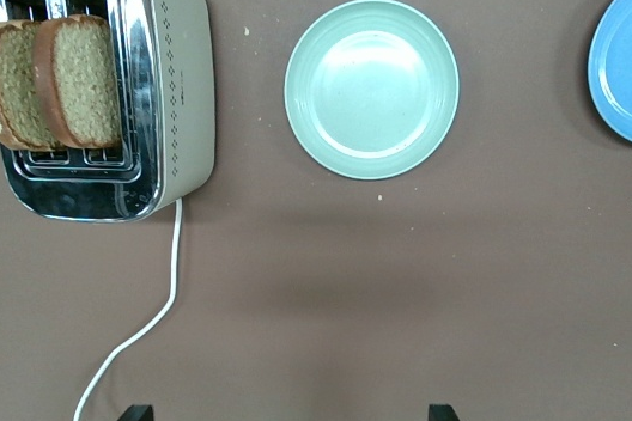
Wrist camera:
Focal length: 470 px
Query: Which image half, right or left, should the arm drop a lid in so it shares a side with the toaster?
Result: left
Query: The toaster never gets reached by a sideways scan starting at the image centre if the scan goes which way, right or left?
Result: right
